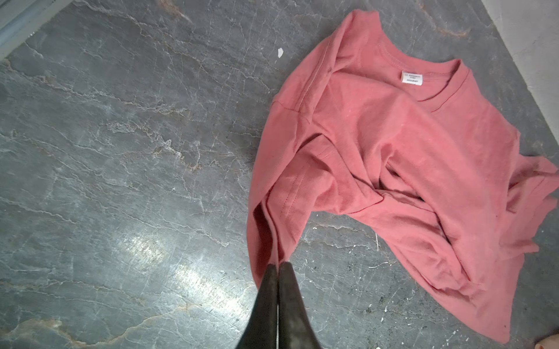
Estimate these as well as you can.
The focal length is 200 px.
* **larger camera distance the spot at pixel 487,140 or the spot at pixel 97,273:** The spot at pixel 487,140.
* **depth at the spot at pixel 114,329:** 6.9 inches.
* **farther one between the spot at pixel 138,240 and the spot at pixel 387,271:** The spot at pixel 387,271.
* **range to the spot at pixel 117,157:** 6.8 inches.
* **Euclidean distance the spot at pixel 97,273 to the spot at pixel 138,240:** 1.5 inches.
